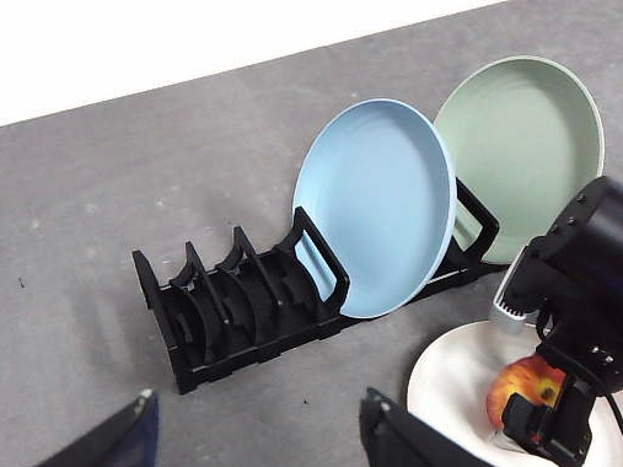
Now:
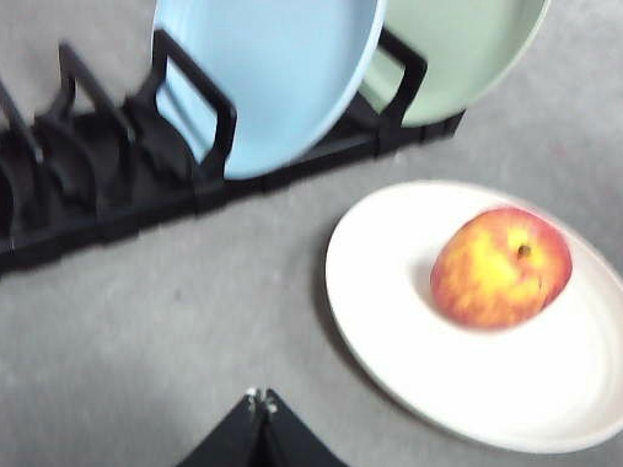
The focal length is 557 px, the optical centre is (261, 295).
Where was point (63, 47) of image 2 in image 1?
[236, 228]
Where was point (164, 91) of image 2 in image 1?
[300, 244]
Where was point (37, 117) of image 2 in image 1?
[216, 264]
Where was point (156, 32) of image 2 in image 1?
[297, 208]
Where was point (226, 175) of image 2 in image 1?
[341, 313]
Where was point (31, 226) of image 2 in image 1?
[215, 353]
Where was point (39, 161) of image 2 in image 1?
[226, 325]
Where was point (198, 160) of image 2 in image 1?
[322, 298]
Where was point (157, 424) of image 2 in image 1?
out of view
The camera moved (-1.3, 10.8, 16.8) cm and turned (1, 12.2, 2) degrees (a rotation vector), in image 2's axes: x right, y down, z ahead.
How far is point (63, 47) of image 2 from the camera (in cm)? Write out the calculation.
Match in image 1: (236, 228)
Lens distortion: small
Without the rotation = (236, 228) rotated by (-1, -12.2, -2) degrees = (112, 239)
Shift in y = 239 − 47 = 192 px
Pixels from centre = 239 − 295 = -56 px
Depth = (focal length × move down − pixels from centre × move ahead) ÷ shift = (557 × 10.8 − (-56) × 16.8) ÷ 192 = (6015.6 − (-940.8)) ÷ 192 = 6956.4 ÷ 192 = 36.2 cm
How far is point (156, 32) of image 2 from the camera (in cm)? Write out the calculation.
Match in image 1: (297, 208)
Lens distortion: small
Without the rotation = (297, 208) rotated by (-1, -12.2, -2) degrees = (175, 218)
Shift in y = 218 − 32 = 186 px
Pixels from centre = 218 − 295 = -77 px
Depth = (focal length × move down − pixels from centre × move ahead) ÷ shift = (557 × 10.8 − (-77) × 16.8) ÷ 186 = (6015.6 − (-1293.6)) ÷ 186 = 7309.2 ÷ 186 = 39.3 cm
